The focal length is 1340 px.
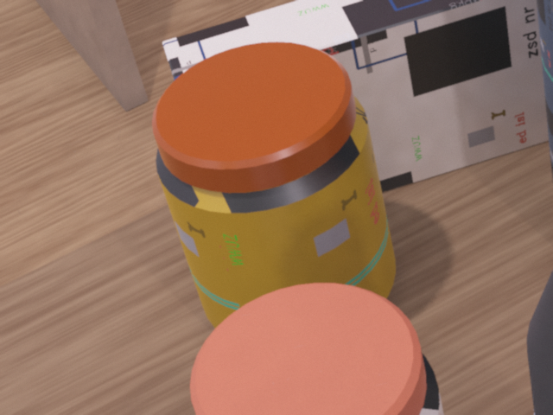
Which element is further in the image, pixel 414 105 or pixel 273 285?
pixel 414 105

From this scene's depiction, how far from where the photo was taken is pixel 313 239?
0.491 m

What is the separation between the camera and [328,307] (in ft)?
1.287

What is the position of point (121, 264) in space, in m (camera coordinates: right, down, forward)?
(-0.069, 0.025, 0.595)

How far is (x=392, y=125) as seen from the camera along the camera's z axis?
1.879 ft

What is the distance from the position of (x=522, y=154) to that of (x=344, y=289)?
22.4cm

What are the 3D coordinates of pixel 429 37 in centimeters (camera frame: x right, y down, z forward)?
(6.3, -7.0, 54.9)

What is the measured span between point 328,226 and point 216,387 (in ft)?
0.418

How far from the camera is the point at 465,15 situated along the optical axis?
1.793 feet

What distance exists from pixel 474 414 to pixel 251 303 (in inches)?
5.17

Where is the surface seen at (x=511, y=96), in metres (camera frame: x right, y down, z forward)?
(0.101, -0.048, 0.578)

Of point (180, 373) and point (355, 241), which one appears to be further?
point (180, 373)

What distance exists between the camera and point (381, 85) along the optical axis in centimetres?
55.8

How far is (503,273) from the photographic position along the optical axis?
0.543 m

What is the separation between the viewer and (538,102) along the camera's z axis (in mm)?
583

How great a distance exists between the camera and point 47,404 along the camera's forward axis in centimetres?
54.0

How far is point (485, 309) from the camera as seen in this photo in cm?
53.0

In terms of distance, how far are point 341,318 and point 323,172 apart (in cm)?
10.4

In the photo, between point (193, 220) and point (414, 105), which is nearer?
point (193, 220)

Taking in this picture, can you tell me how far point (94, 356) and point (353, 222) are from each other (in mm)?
131

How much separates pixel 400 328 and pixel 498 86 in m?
0.220
